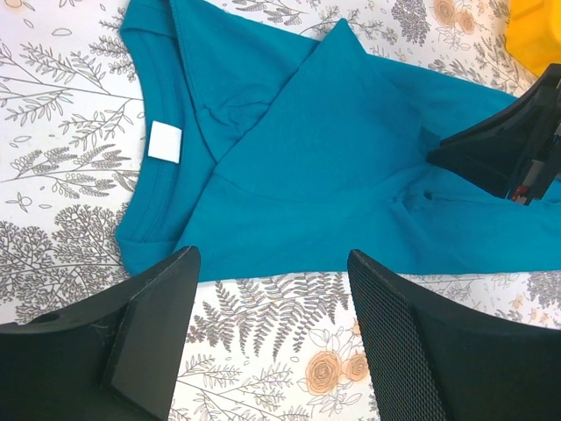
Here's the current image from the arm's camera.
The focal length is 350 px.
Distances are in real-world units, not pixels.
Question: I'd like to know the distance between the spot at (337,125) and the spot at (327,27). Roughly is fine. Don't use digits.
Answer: ten centimetres

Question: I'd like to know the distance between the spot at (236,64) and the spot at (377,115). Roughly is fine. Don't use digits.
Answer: fifteen centimetres

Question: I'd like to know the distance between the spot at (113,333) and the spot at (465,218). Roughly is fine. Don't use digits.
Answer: forty-three centimetres

